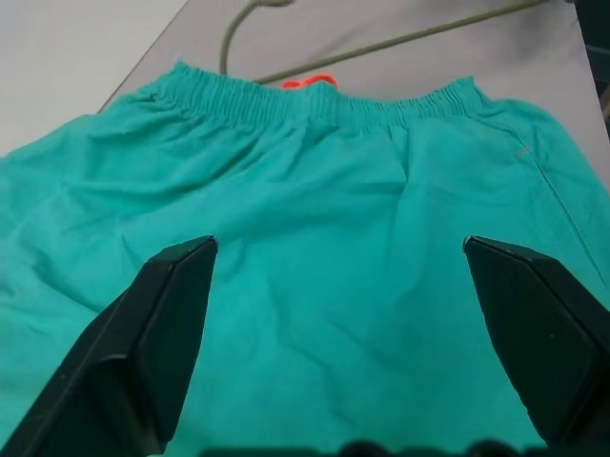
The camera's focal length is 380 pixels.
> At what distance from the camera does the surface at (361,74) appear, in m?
0.294 meters
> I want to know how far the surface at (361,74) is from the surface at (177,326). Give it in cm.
27.0 centimeters
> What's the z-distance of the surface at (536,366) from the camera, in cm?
7.5 centimeters
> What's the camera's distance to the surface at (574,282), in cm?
7.2 centimeters
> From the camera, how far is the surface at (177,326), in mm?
74 millimeters
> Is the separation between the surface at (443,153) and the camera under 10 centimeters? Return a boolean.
false
